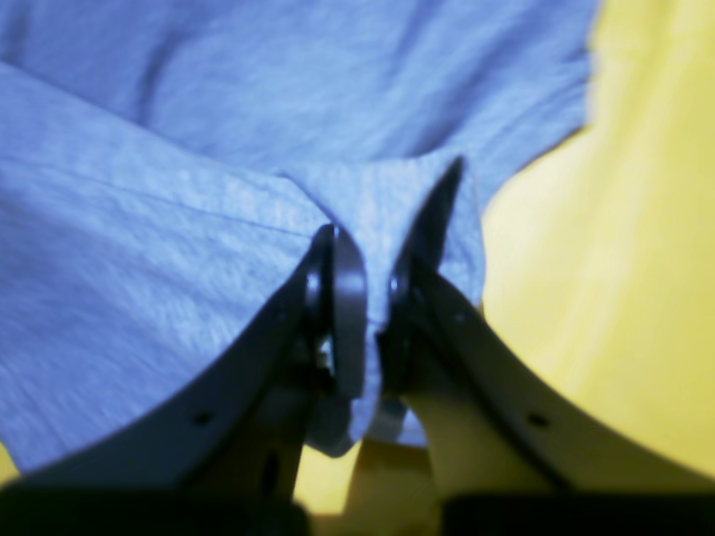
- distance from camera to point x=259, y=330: 79 mm
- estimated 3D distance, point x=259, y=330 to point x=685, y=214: 218 mm
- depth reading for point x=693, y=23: 214 mm
